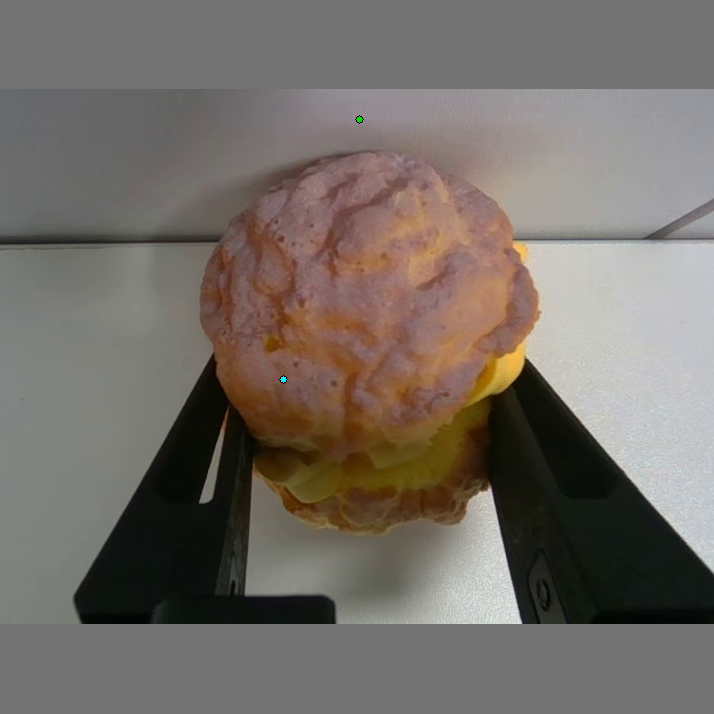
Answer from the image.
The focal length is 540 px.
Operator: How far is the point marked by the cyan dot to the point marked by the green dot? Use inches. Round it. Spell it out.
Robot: two inches
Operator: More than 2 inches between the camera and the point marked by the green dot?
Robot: yes
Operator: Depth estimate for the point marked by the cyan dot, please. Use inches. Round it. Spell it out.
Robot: four inches
